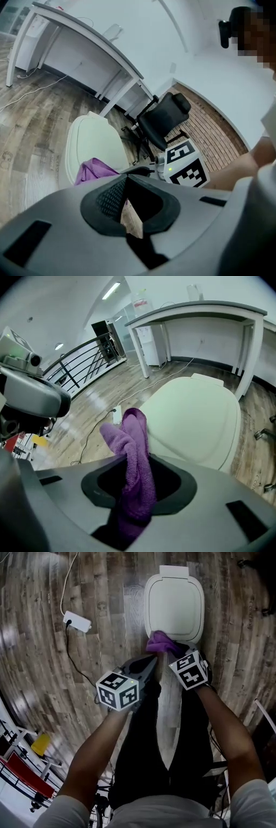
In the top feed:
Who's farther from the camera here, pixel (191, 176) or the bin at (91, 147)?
The bin at (91, 147)
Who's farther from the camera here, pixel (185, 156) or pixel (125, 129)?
Pixel (125, 129)
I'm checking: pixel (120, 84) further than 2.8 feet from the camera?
Yes
